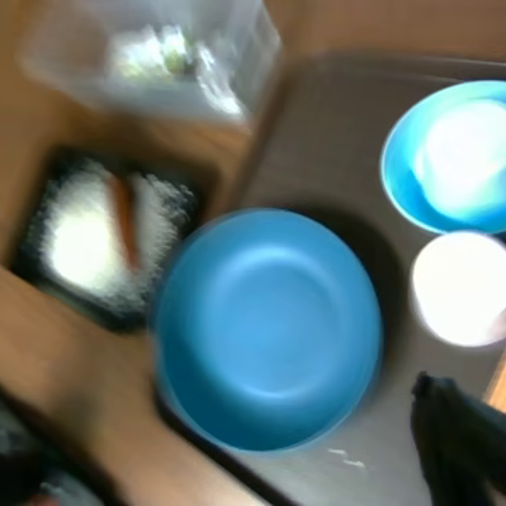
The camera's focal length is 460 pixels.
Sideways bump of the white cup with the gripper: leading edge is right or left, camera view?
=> right
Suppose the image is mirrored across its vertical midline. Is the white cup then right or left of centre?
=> left
